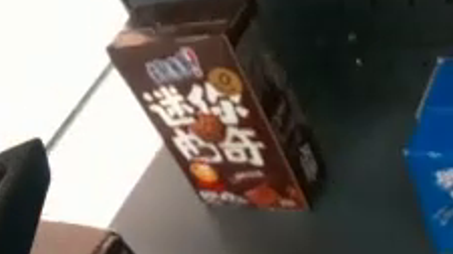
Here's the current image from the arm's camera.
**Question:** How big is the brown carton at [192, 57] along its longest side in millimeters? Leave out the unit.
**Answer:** 150

